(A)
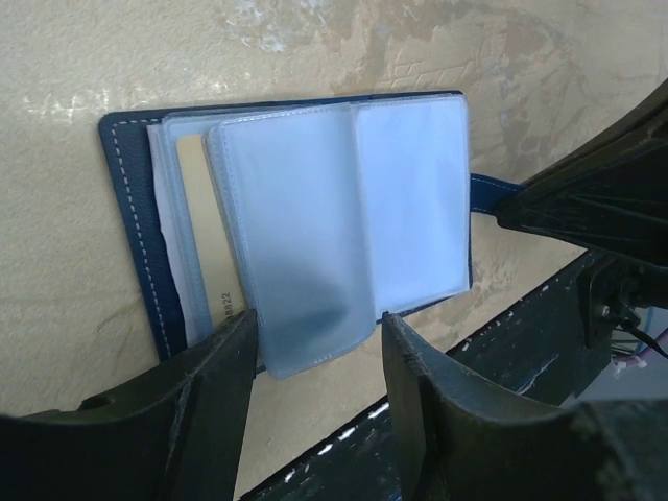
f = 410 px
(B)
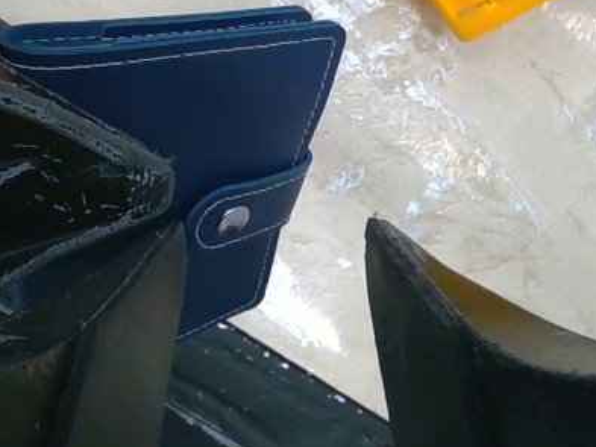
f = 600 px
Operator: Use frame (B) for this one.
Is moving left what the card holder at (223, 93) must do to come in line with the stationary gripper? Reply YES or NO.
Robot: NO
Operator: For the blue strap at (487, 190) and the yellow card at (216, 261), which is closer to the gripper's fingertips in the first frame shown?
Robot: The yellow card
